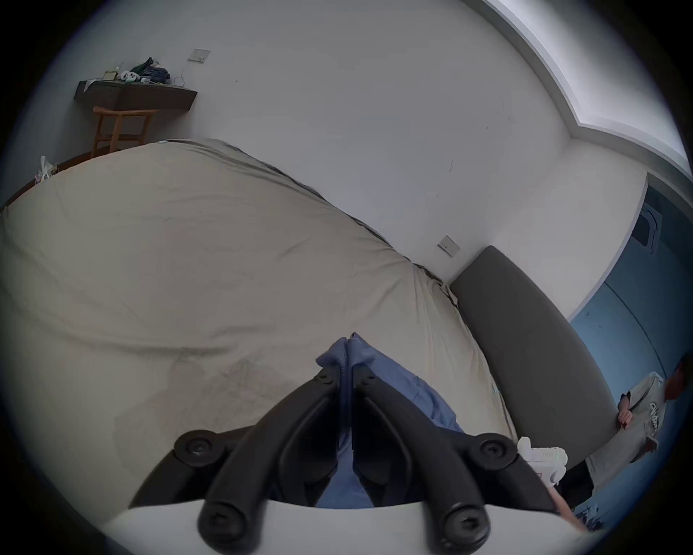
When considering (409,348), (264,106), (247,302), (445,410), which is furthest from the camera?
(264,106)

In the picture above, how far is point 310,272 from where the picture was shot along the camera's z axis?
1.809 feet

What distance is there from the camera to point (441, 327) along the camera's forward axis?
861 mm

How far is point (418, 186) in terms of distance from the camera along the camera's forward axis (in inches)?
43.68

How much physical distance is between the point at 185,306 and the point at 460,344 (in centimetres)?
103.5

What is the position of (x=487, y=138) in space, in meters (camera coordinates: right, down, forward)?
(0.884, -0.878, 0.884)

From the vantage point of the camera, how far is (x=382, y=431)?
0.060 metres

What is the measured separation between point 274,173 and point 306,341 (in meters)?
0.964

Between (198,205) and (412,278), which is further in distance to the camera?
(412,278)

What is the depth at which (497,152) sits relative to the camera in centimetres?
92.8

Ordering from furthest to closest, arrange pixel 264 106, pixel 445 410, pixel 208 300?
pixel 264 106
pixel 445 410
pixel 208 300

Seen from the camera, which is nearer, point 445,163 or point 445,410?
point 445,410

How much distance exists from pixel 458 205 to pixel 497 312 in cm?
72.0

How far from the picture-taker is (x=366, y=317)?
22.08 inches

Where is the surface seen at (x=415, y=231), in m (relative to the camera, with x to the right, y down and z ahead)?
(0.452, -0.305, 1.278)

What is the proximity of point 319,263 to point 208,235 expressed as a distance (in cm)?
32.7

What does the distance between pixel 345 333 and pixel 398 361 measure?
16.8 centimetres

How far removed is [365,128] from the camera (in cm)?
92.3

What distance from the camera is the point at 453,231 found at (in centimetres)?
126.9

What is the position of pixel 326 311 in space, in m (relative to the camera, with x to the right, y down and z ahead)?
(-0.049, 0.078, 0.477)

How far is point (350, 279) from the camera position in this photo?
25.95 inches

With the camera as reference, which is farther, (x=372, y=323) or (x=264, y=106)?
(x=264, y=106)

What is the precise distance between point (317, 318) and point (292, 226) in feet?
1.253
